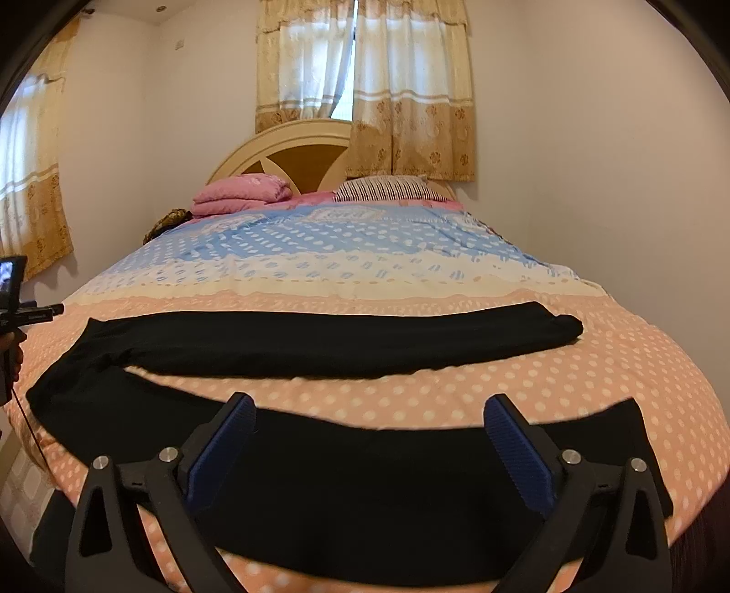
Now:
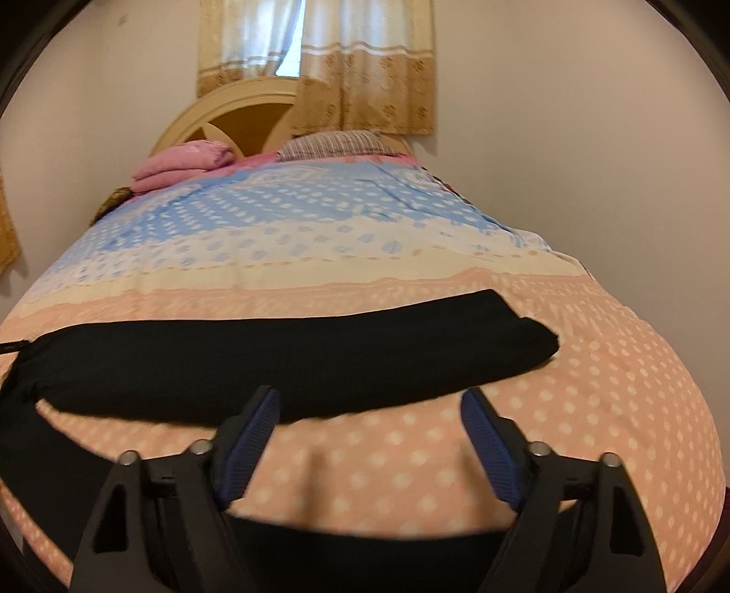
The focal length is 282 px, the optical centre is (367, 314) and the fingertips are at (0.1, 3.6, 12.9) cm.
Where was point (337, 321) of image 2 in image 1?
[426, 320]
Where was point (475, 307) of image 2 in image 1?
[523, 311]
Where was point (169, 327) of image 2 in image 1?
[281, 318]
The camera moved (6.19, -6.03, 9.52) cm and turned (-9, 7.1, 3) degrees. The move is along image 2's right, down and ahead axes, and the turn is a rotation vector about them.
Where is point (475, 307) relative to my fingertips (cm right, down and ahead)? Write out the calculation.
Match in image 1: (523, 311)
Lens distortion: significant, but it mostly cancels in the depth
Without the rotation = (523, 311) rotated by (9, -7.1, -3) degrees = (481, 261)
Shift in y = 261 - 307 = -46 px
Pixels from centre = 261 - 314 = -53 px
Depth = (focal length * move down - pixels from centre * move ahead) / shift = (282 * (-6.03) - (-53) * 9.52) / (-46) = (-1700.46 - (-504.56)) / (-46) = -1195.9 / (-46) = 26.0 cm
Right of the camera ≈ 10.5 cm
Down from the camera ≈ -0.7 cm
From the fingertips = (right, down, depth) - fingertips = (10.5, -0.7, 26.0) - (0.1, 3.6, 12.9) = (10.4, -4.3, 13.1) cm
Between the fingers? no
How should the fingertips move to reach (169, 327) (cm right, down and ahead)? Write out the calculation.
Match in image 1: (281, 318)
Lens distortion: too large to triangulate
Depth ≈ 26.0 cm
Right of the camera ≈ -22.5 cm
Down from the camera ≈ 1.5 cm
From the fingertips = (right, down, depth) - fingertips = (-22.5, 1.5, 26.0) - (0.1, 3.6, 12.9) = (-22.6, -2.1, 13.1) cm
Between the fingers? no
